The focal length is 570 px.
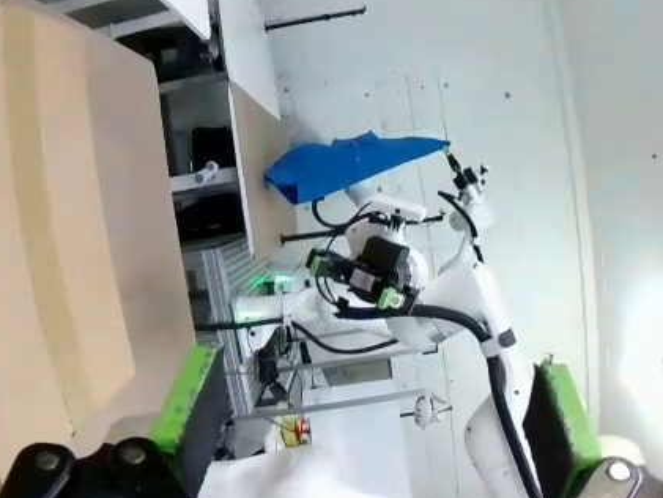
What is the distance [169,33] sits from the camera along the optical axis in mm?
2764

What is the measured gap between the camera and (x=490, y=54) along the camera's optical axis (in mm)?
3625

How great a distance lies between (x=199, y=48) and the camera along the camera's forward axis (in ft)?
9.213

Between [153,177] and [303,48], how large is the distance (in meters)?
3.013

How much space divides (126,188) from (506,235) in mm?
3246

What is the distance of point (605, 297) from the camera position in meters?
3.515

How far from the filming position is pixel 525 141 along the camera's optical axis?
3677mm

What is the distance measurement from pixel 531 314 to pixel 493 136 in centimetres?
123.5

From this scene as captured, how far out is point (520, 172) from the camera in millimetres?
3691

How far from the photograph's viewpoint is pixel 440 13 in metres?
3.614

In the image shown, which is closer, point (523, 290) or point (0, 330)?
point (0, 330)

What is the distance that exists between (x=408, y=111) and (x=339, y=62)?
1.872 ft

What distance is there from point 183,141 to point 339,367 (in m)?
1.605

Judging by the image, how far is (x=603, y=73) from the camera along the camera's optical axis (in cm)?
311.1

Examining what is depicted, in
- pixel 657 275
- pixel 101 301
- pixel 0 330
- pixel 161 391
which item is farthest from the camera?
pixel 657 275

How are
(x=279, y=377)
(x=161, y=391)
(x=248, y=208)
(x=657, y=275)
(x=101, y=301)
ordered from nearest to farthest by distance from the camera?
(x=101, y=301) < (x=161, y=391) < (x=248, y=208) < (x=279, y=377) < (x=657, y=275)

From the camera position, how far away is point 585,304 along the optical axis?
12.063 ft

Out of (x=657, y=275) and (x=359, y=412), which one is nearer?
(x=359, y=412)

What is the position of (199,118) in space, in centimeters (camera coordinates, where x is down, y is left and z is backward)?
(-75.5, 77.5, -321.9)

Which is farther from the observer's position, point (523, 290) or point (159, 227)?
point (523, 290)

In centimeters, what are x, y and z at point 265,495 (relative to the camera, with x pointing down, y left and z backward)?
(36.4, 9.8, -78.7)

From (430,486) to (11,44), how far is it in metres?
3.772

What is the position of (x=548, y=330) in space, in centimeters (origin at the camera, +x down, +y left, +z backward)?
(56.5, -148.6, -370.2)
